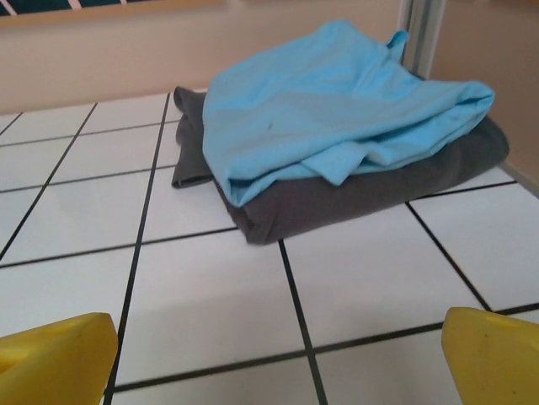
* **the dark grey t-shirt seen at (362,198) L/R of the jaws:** right
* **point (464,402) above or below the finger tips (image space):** below
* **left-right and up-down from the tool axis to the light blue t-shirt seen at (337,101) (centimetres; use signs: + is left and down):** [-5.5, -2.6]
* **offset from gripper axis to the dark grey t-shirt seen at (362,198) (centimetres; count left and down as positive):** [-6.1, 2.4]
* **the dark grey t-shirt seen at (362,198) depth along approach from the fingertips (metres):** 0.136
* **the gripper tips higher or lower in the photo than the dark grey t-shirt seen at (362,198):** lower
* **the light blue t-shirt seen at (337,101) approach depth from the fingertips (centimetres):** 22.4
